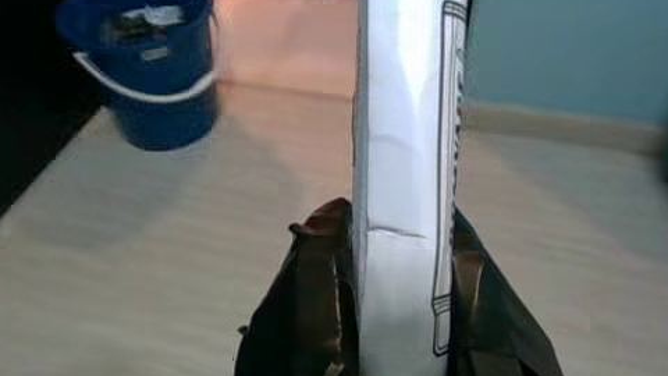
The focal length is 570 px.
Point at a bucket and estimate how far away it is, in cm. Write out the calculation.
Location: (157, 80)
Edge pixels: (82, 64), (212, 57)
Span in the image = √((212 − 82)² + (64 − 57)²) = 130 px
Actual span ≈ 23.8 cm
Distance from the camera = focal length × actual span / span in the image = 570 × 23.8 / 130 = 104.4 cm
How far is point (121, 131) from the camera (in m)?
1.216
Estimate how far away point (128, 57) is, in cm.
98.6
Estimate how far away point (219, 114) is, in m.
1.270
